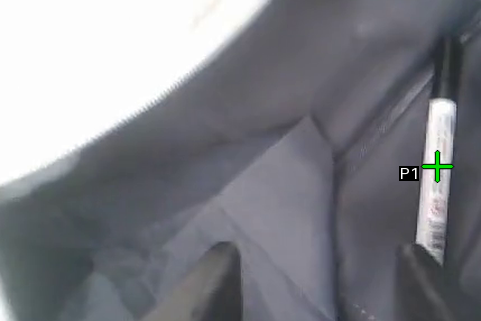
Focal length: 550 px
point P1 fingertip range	147 mm
